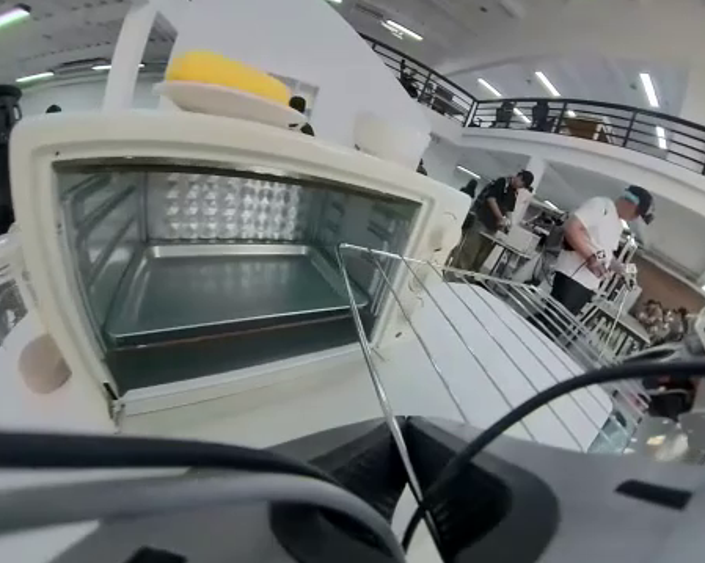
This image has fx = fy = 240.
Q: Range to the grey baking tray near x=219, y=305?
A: 282mm
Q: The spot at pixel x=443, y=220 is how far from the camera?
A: 266mm
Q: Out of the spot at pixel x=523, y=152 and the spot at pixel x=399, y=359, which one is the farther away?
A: the spot at pixel x=523, y=152
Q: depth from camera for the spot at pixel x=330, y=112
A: 3068mm
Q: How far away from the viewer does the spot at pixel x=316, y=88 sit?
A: 2831mm
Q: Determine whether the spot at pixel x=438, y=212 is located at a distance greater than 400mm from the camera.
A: no
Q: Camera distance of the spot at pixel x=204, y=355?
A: 254mm
